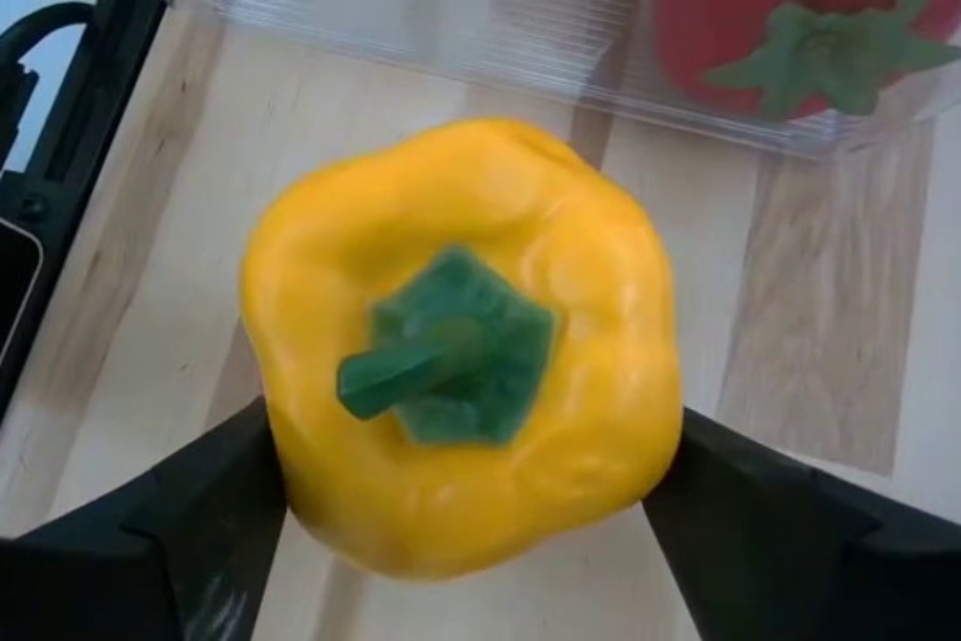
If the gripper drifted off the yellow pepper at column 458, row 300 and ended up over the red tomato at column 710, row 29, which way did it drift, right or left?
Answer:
Right.
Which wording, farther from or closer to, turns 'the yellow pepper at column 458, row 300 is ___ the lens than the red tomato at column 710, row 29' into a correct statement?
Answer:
Closer to.
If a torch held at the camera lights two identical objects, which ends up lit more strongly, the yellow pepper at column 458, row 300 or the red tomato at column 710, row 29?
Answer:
The yellow pepper.
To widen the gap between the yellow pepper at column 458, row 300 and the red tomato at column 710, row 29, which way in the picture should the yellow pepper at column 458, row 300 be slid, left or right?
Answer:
Left.
